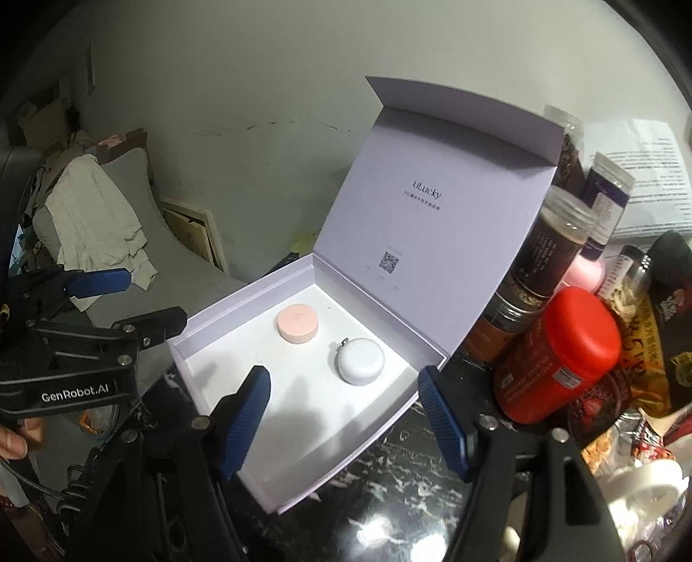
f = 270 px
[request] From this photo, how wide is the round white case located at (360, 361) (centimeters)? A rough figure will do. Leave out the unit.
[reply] 5
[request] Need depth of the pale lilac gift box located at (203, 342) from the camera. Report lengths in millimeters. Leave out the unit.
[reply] 304
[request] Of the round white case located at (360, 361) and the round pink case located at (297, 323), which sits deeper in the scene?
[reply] round pink case
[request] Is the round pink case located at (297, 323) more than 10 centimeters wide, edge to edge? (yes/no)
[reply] No
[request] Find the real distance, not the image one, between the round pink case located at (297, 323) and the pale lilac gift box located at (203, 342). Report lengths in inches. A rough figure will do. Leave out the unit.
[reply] 5
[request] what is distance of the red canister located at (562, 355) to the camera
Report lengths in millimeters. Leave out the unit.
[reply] 176
